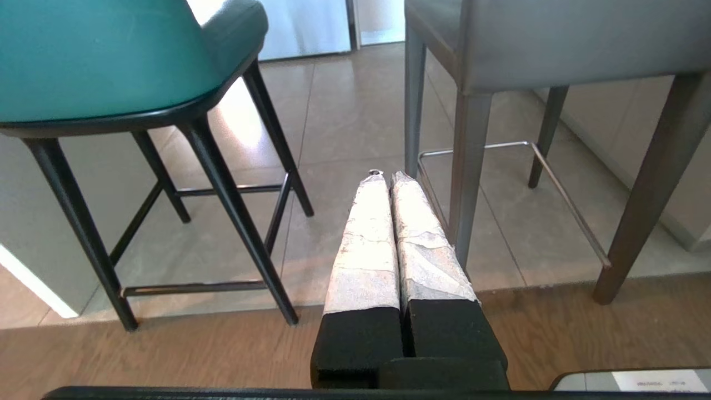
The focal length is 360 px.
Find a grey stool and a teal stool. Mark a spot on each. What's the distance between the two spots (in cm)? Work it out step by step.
Grey stool: at (555, 39), depth ≈ 44.0 cm
Teal stool: at (105, 56), depth ≈ 42.0 cm
Difference in the image plane ≈ 54.2 cm
Depth difference = 44.0 - 42.0 = 2.0 cm
Straight-line distance = √(difference in the image plane² + depth difference²) = √(54.2² + 2.0²) = 54.2 cm
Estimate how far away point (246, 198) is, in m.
1.22
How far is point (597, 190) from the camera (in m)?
1.09
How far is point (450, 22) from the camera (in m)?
0.59
